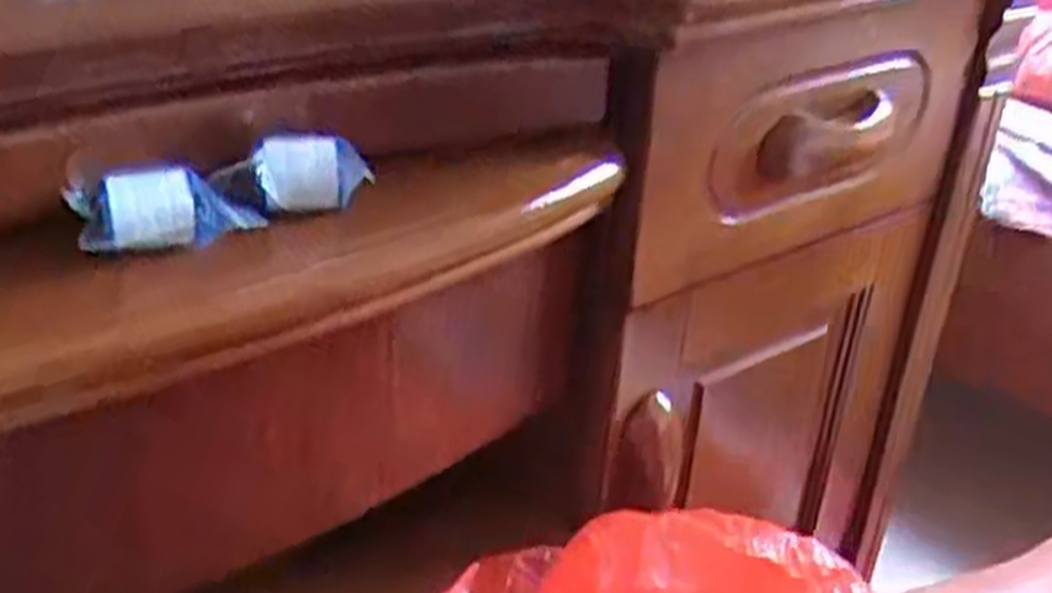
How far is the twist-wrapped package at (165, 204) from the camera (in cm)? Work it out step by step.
Endpoints: (77, 238), (268, 221)
True size: about 7.7 cm
Size in the image = sqrt((268 - 77)^2 + (238 - 221)^2) = 192 px
Focal length: about 1100 px
Distance = focal length * true size / size in the image = 1100 * 7.7 / 192 = 44.1 cm
